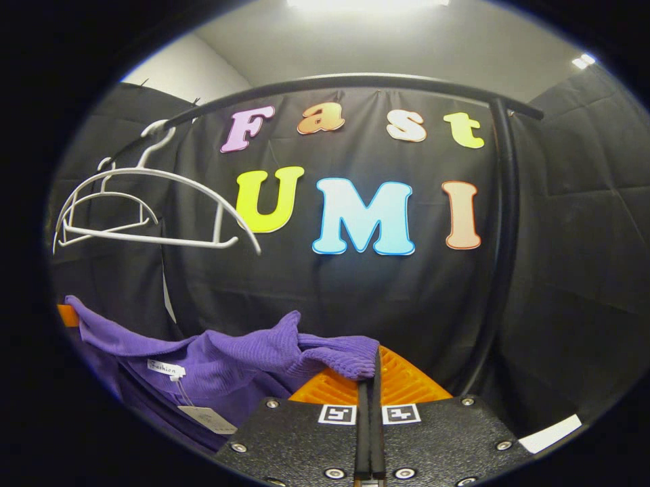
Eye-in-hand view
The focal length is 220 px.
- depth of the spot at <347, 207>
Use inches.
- 30.3in
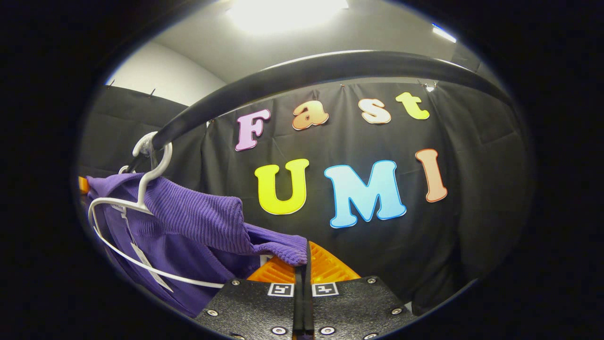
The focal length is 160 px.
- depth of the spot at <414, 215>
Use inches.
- 20.9in
